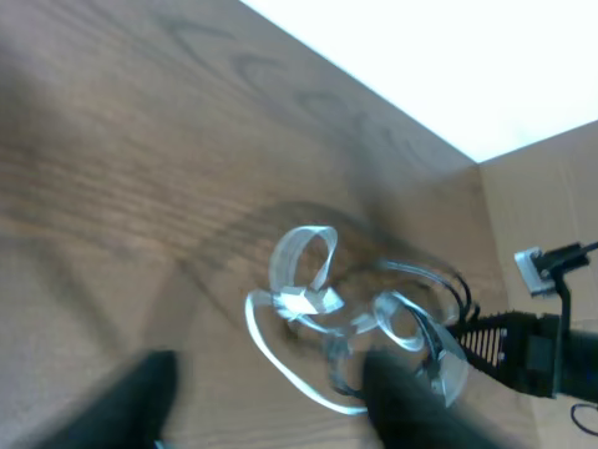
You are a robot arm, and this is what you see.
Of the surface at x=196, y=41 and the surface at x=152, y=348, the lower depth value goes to the surface at x=152, y=348.
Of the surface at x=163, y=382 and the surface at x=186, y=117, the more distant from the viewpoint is the surface at x=186, y=117.
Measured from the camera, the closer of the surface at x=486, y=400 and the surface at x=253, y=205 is the surface at x=253, y=205.
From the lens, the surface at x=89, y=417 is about 6 cm away.
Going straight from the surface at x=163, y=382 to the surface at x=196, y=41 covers 43 cm.
